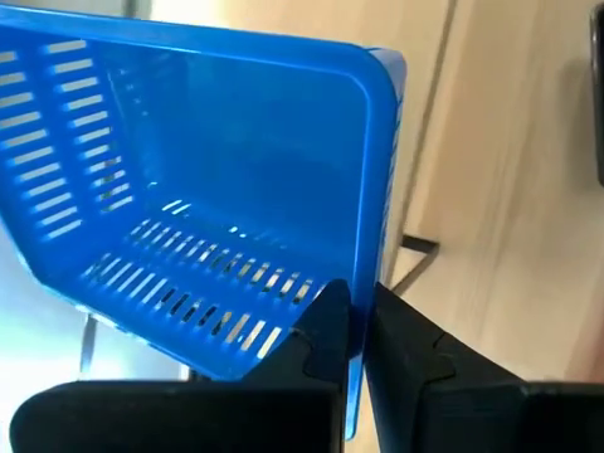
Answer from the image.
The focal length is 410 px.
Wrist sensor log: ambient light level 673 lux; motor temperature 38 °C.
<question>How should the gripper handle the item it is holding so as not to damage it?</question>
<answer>It should grip the rim firmly but without excessive force, so that the thin wall does not bend or crack.</answer>
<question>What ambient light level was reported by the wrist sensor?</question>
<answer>673 lux</answer>
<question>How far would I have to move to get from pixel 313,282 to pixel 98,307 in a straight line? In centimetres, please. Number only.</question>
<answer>9</answer>
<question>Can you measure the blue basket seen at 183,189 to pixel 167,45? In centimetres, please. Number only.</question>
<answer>13</answer>
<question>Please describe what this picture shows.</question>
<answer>A dark gripper is positioned at the rim of an empty blue basket with slotted openings, with a light wood-toned surface visible beside it.</answer>
